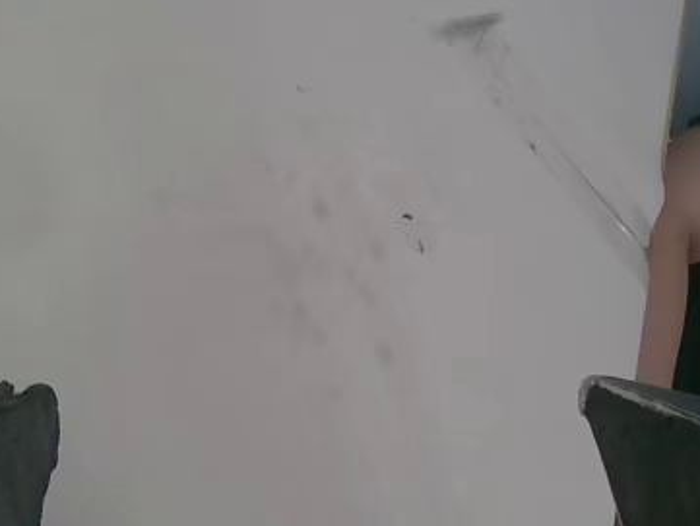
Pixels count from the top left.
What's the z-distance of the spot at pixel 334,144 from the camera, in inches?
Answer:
9.6 in
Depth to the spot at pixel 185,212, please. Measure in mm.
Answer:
193 mm
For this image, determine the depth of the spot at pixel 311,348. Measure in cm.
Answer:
20.7 cm
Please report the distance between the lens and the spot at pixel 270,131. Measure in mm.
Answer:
227 mm
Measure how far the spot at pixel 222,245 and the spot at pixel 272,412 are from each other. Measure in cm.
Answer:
4.5 cm
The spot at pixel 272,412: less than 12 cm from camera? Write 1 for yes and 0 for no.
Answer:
0
